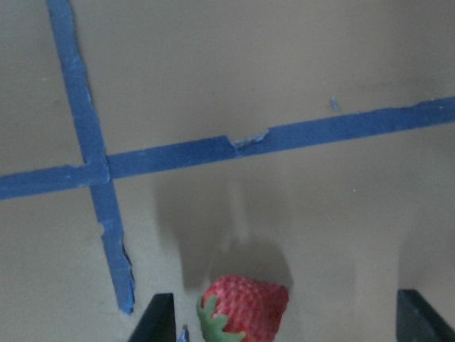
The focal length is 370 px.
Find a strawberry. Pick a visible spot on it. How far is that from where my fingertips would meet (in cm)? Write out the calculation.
Where the fingertips would meet: at (283, 300), depth ≈ 16.0 cm
Strawberry: at (240, 309), depth ≈ 13.2 cm
Ahead = object depth − fingertip depth = 13.2 − 16.0 = -2.8 cm
Right of the fingertips ≈ -1.7 cm
Down from the fingertips ≈ -0.7 cm
Total distance = √(ahead² + right² + down²) = √((-2.8)² + (-1.7)² + (-0.7)²) = 3.3 cm
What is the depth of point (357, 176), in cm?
14.9
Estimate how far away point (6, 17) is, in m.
0.14
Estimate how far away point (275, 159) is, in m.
0.15
